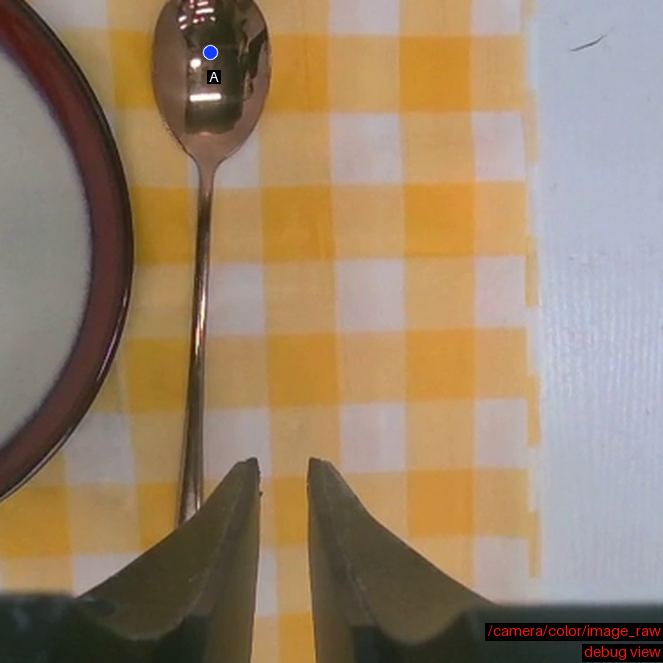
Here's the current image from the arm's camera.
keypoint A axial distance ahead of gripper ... 13.6 cm
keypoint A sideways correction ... 2.3 cm to the left
